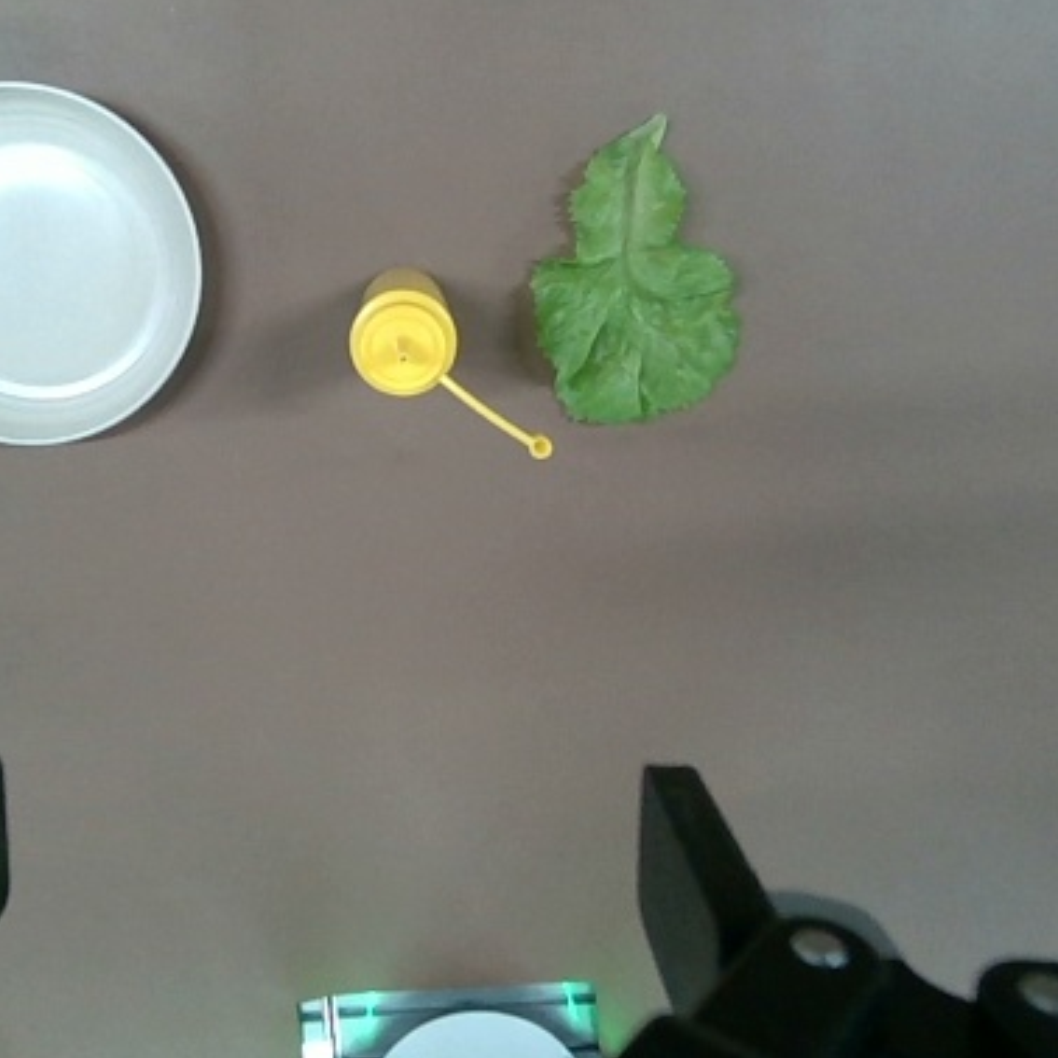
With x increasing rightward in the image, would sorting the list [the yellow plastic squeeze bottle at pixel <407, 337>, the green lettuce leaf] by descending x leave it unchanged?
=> no
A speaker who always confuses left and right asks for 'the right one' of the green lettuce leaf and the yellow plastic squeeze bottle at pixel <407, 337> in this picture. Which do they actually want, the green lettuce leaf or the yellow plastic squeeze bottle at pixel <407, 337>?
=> the yellow plastic squeeze bottle
